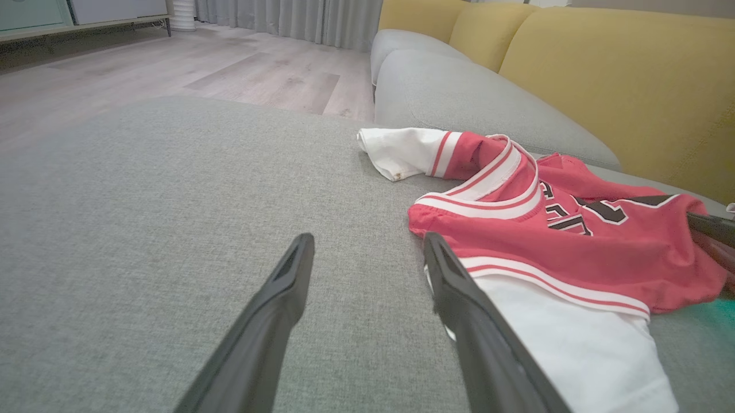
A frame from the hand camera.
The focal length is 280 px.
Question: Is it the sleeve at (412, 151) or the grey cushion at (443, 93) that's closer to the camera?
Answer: the sleeve

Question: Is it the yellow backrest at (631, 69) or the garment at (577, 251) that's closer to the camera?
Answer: the garment

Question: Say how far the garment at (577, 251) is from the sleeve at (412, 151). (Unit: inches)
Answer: 6.1in

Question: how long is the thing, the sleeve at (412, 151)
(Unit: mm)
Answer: 118mm

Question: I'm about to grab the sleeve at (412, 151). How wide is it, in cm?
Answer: 4.4cm

